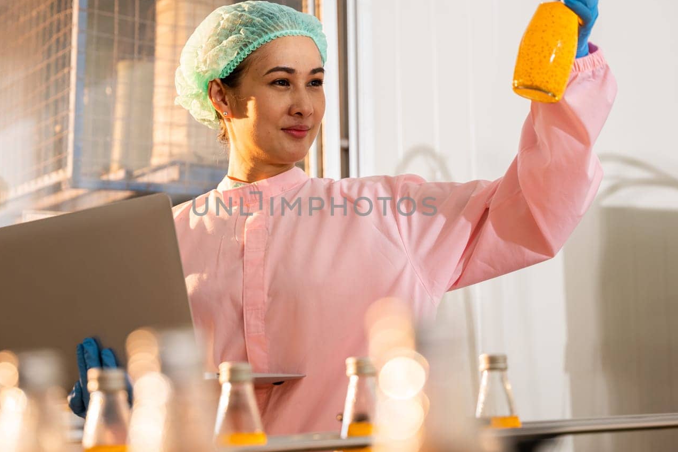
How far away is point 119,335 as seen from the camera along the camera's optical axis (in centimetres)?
112

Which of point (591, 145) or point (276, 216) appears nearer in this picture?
point (591, 145)

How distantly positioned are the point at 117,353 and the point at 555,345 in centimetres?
184

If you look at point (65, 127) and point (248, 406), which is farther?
point (65, 127)

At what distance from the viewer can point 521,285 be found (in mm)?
2663

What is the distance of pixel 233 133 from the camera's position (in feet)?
5.76

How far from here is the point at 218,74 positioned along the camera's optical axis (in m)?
1.74

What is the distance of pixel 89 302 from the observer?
113 centimetres

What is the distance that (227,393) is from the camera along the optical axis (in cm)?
66

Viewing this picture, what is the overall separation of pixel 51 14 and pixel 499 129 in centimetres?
130

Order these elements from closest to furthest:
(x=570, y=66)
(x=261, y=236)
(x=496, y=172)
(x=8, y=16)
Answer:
(x=570, y=66) → (x=261, y=236) → (x=8, y=16) → (x=496, y=172)

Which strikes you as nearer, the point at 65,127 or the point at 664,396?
the point at 65,127

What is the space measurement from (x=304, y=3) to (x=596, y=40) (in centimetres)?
95

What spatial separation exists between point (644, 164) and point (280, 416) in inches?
70.9

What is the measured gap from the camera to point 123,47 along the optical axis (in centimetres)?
233

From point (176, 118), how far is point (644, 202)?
1498 mm

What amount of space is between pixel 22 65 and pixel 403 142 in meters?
1.05

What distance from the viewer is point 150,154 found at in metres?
2.33

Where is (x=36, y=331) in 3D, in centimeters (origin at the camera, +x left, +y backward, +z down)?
(39, -116, 14)

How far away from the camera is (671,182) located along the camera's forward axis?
292 centimetres

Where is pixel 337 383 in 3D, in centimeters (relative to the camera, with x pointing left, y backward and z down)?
(0, -150, 26)

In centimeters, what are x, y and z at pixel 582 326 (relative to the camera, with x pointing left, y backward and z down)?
(-73, -274, 30)

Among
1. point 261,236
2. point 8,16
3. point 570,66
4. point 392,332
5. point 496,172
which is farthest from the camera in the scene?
point 496,172
